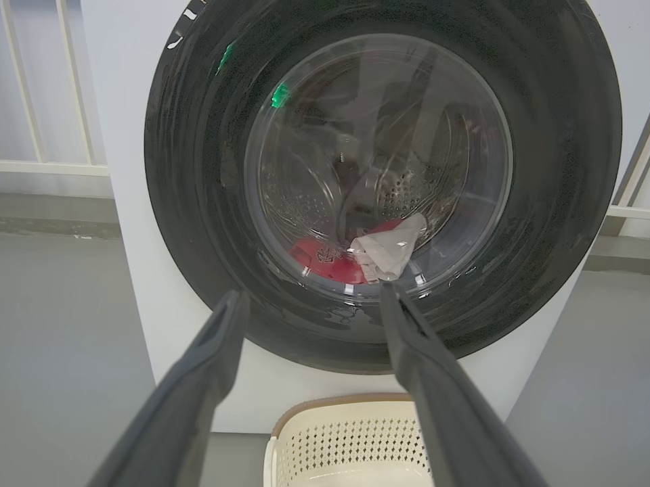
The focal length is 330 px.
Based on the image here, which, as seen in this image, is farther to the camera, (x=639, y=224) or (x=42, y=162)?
(x=639, y=224)

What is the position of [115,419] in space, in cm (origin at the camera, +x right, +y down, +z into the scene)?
(-35.8, 30.1, 56.1)

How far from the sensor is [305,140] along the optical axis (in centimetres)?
38.0

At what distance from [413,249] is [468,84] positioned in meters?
0.22

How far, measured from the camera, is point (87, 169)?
99.8cm

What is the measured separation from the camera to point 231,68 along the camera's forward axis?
0.941ft

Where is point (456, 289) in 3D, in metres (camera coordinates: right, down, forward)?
(0.156, 0.055, 0.400)

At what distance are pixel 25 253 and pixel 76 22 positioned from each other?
66.6 cm

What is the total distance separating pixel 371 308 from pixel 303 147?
212mm

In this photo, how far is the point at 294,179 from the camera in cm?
40.6

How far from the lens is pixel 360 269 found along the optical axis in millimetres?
474

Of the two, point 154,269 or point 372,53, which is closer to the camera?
point 372,53

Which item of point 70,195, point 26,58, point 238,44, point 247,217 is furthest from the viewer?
point 70,195

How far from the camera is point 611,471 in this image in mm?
549

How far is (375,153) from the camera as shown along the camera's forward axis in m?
0.40

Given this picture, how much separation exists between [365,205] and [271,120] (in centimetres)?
16.9

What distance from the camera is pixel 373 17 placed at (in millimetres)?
276

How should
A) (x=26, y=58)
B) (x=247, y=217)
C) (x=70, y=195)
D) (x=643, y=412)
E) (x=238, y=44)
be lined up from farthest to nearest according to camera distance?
(x=70, y=195), (x=26, y=58), (x=643, y=412), (x=247, y=217), (x=238, y=44)

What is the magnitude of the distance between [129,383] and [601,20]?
855 mm

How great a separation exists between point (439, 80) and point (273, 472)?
0.46m

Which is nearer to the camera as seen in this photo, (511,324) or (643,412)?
(511,324)

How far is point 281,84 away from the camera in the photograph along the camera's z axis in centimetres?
31.8

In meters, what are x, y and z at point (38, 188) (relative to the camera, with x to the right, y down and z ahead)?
(-0.969, -0.187, 1.085)
